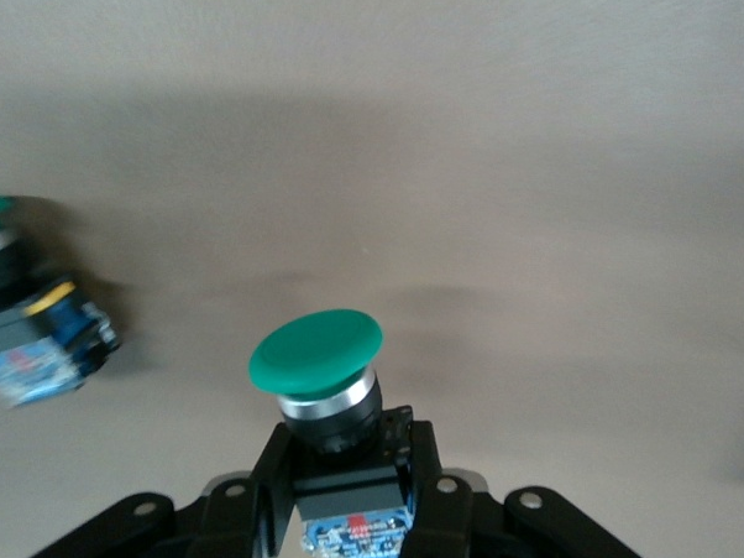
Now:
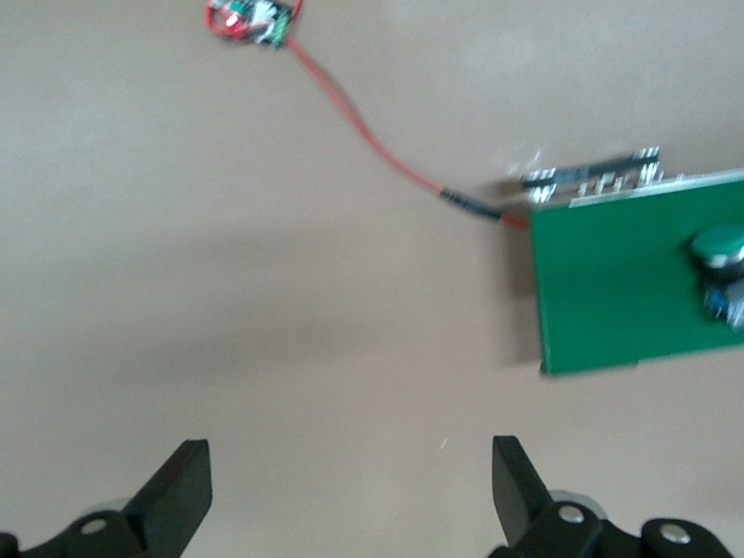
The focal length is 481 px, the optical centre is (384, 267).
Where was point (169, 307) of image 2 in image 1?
[9, 159]
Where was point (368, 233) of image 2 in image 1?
[583, 101]
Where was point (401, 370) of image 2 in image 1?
[518, 437]
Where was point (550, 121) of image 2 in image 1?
out of view
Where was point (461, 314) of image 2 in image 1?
[707, 363]
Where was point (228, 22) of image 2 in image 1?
out of view
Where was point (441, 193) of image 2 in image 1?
out of view
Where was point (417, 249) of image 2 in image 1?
[686, 181]
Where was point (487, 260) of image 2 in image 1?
out of view
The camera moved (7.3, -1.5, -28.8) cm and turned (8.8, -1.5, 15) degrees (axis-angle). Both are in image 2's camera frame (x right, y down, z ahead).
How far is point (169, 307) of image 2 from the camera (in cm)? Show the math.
Match in image 1: (9, 159)
Lens distortion: small
Corrected for the turn = (9, 159) rotated by (-8.8, 1.5, -15) degrees = (26, 331)
Shift in x = 26 - 169 = -143 px
Pixels from centre = 26 - 384 = -358 px
Depth = (focal length · move right - pixels from centre · move ahead) / shift = (481 · 7.3 - (-358) · (-28.8)) / (-143) = (3511.3 - 10310.4) / (-143) = -6799.1 / (-143) = 47.5 cm
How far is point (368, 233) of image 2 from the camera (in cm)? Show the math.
Match in image 1: (583, 101)
Lens distortion: small
Corrected for the turn = (583, 101) rotated by (-8.8, 1.5, -15) degrees = (549, 133)
Shift in x = 549 - 368 = 181 px
Pixels from centre = 549 - 384 = 165 px
Depth = (focal length · move right - pixels from centre · move ahead) / shift = (481 · 7.3 - 165 · (-28.8)) / 181 = (3511.3 - (-4752)) / 181 = 8263.3 / 181 = 45.7 cm
